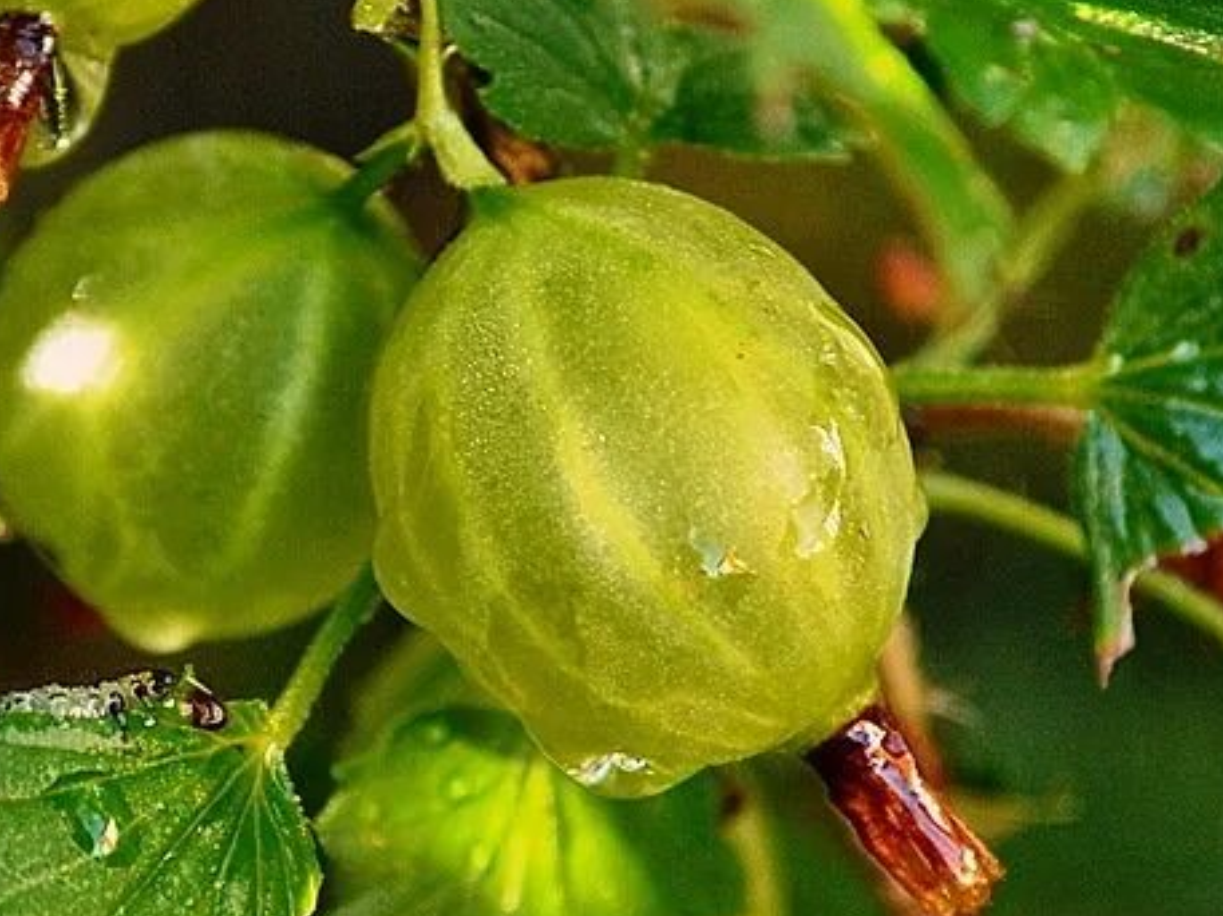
### From this vantage point, how far off is the unripe gooseberry at [640, 480] (cm)?
11.2cm

### How wide do my fingers need to spread to hold the unripe gooseberry at [640, 480] (cm)?
1.7cm

